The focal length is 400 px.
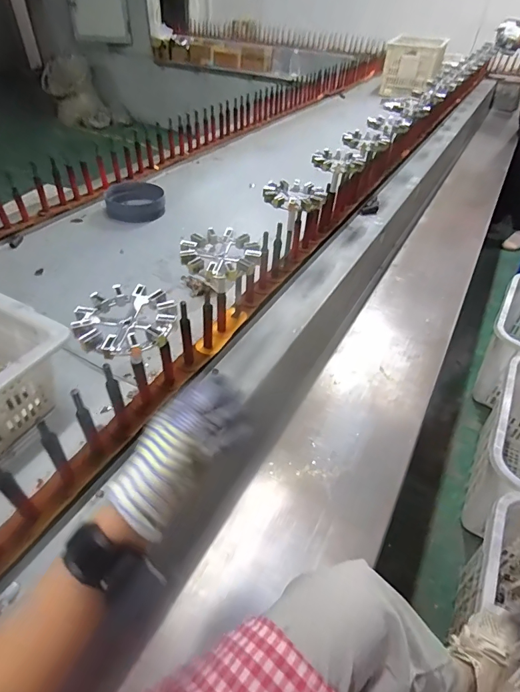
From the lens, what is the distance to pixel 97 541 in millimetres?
321

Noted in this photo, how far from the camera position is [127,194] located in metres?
1.111

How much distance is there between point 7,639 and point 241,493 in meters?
0.460

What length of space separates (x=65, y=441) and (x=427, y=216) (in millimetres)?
1481

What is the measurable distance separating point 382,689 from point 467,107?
8.071ft

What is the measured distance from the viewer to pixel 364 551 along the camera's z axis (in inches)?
25.97

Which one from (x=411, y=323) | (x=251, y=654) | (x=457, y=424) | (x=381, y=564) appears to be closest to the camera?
(x=251, y=654)

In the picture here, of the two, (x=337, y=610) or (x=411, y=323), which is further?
(x=411, y=323)

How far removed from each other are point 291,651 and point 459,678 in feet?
1.302

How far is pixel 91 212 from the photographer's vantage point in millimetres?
1111

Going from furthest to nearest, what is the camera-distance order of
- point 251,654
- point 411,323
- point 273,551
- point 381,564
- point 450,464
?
point 450,464 → point 381,564 → point 411,323 → point 273,551 → point 251,654

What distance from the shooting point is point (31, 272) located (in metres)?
0.888

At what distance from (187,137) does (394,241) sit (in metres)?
0.799

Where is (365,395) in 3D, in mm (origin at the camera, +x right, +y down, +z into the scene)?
(238, 113, 901)

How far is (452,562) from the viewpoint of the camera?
4.133 feet

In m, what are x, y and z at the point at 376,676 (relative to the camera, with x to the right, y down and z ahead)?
(0.143, 0.407, 0.492)

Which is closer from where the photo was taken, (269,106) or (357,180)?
(357,180)

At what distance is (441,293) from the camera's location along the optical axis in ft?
3.938

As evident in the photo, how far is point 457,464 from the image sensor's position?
1.476 m

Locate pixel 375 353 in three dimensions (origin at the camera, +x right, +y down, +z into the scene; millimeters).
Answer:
(289, 20, 1004)

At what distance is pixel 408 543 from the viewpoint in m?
1.306

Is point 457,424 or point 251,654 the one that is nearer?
point 251,654

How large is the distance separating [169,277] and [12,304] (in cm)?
36.5
